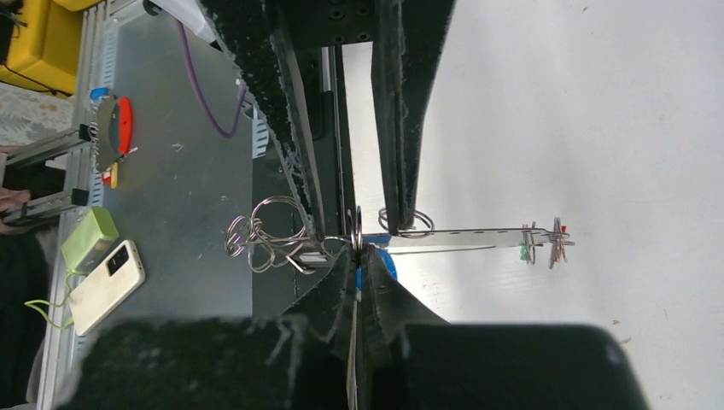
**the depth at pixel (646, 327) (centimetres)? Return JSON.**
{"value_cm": 30.5}

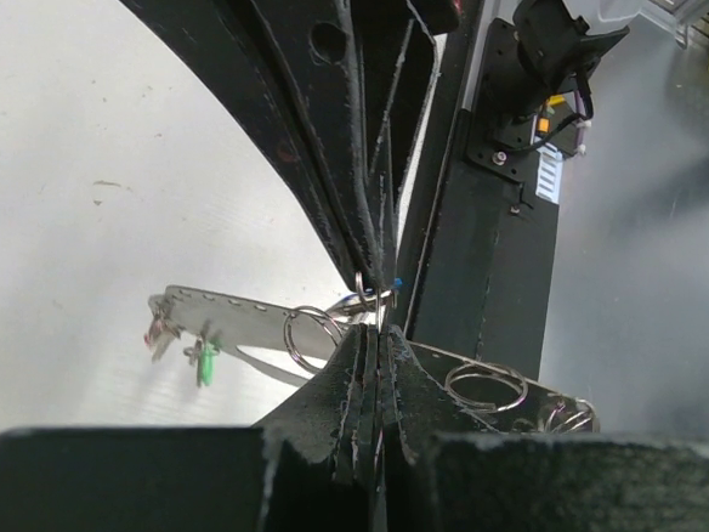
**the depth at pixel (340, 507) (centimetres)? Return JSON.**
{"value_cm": 5.1}

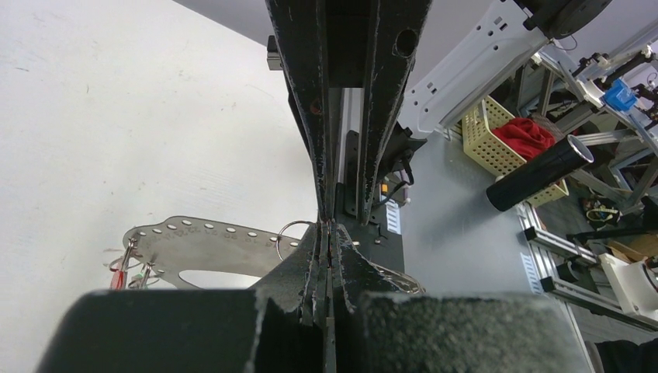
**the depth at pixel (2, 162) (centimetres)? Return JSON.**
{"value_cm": 34.4}

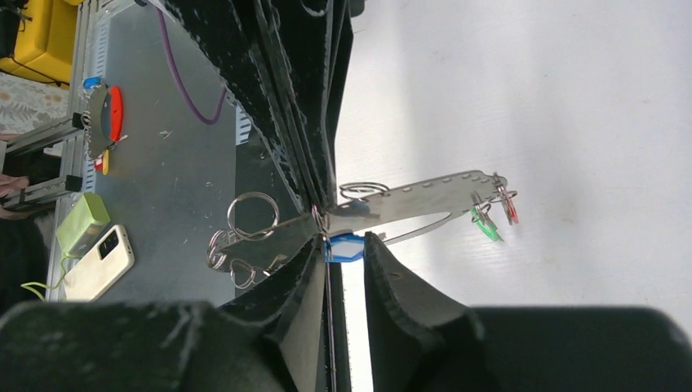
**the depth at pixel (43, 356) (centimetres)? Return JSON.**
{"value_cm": 3.0}

